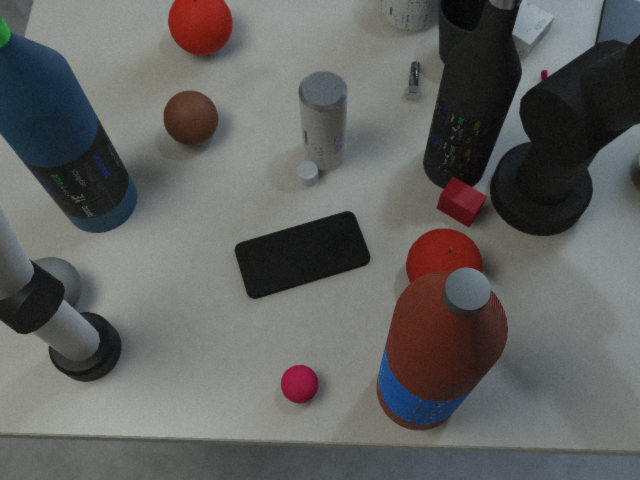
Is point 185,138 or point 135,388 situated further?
point 185,138

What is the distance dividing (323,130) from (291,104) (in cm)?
14.4

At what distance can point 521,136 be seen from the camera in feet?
2.859

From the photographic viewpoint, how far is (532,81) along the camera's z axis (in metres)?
0.906

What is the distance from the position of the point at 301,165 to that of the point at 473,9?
12.22 inches

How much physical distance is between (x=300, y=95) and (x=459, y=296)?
36.3 cm

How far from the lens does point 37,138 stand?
2.102ft

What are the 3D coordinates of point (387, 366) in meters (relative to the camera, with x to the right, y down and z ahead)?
(0.059, 0.111, 0.607)

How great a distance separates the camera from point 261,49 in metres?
0.936

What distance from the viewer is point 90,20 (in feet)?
3.158

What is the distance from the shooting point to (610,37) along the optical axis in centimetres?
92.2

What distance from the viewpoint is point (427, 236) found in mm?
747

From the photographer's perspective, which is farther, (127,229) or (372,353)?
(127,229)

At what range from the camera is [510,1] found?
583mm

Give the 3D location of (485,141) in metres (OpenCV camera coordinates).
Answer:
(0.178, -0.106, 0.745)

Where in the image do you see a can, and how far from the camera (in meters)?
[323,118], 0.750 meters

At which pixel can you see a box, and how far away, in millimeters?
(530, 28), 903 millimeters

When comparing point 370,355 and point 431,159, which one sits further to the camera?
point 431,159

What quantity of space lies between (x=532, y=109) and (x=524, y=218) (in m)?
0.162
